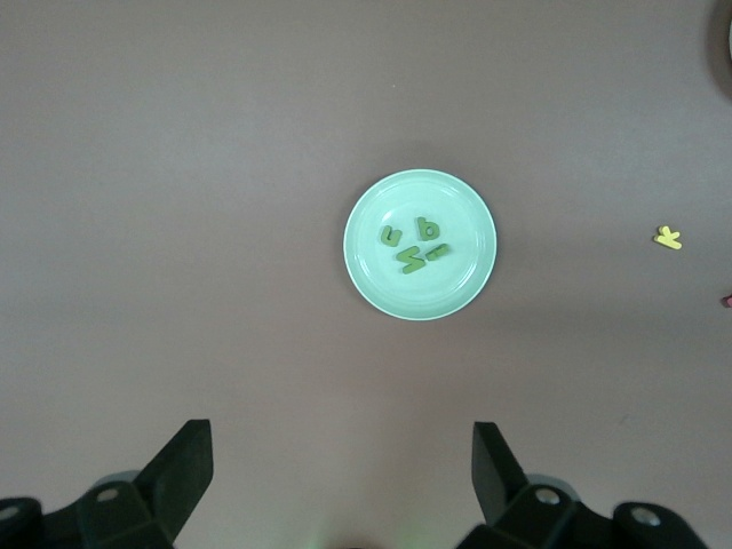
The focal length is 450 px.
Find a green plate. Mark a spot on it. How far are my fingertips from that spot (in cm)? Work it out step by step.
Where the fingertips would meet: pixel (341, 447), depth: about 16.4 cm
Green plate: pixel (420, 229), depth: about 59.8 cm
Ahead = object depth - fingertip depth = 59.8 - 16.4 = 43.4 cm
Right of the fingertips: about 7.8 cm
Down from the fingertips: about -13.0 cm
Straight-line distance = sqrt(ahead^2 + right^2 + down^2) = sqrt(43.4^2 + 7.8^2 + (-13.0)^2) = 46.0 cm
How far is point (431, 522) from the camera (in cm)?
68.9
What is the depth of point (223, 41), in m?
0.573
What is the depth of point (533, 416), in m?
0.647
